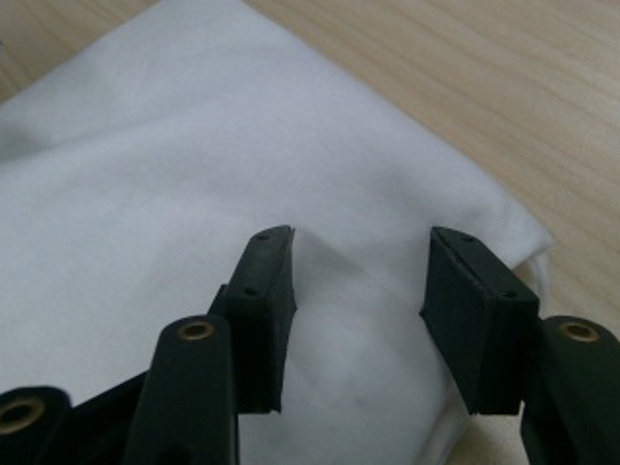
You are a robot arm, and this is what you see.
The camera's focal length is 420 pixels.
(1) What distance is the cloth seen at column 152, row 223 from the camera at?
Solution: The camera is 100 millimeters from the cloth seen at column 152, row 223.
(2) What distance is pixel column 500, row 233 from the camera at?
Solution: The camera is 98 millimeters from pixel column 500, row 233.
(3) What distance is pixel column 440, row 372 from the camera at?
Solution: The camera is 86 millimeters from pixel column 440, row 372.
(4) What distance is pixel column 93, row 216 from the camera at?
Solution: The camera is 101 millimeters from pixel column 93, row 216.
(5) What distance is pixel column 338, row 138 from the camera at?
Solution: The camera is 103 millimeters from pixel column 338, row 138.
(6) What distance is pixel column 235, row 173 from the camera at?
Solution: The camera is 103 millimeters from pixel column 235, row 173.
